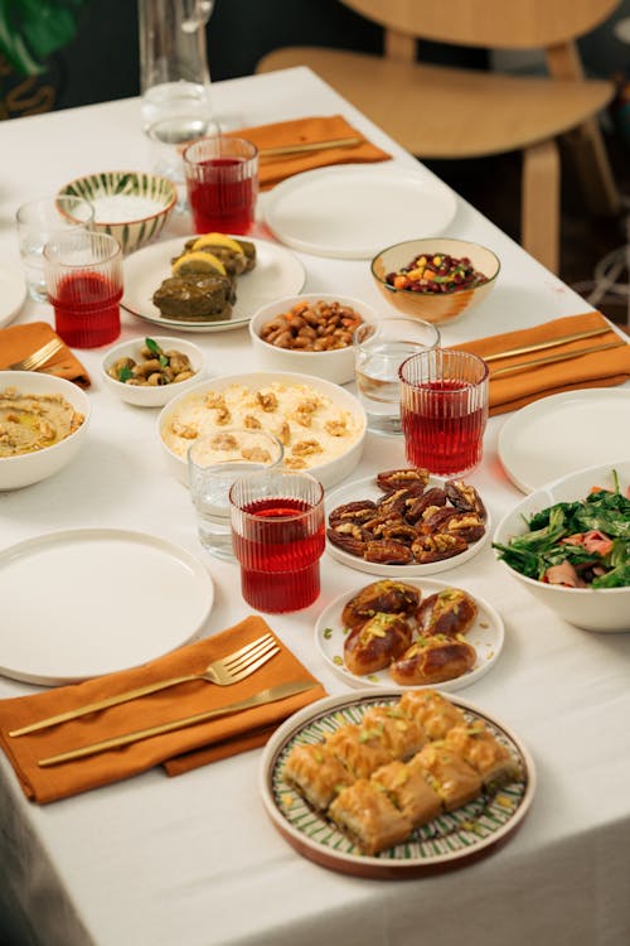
how far between the gold fork at (211, 674) and the white ceramic bowl at (263, 381) Answer: The distance is about 0.40 meters.
Guess how far the gold knife at (184, 723) is from the lens. Answer: Its depth is about 1.43 meters.
From the camera's viewpoint, is the white ceramic bowl at (263, 381) closer in than the gold fork at (211, 674)? Answer: No.
What's the length of the vector from the gold knife at (184, 723) to the spot at pixel (561, 350)? Answer: Just about 0.61 meters.
Of the two, the spot at pixel (473, 741) and the spot at pixel (386, 196), which one is farther back? Answer: The spot at pixel (386, 196) is the farther one.
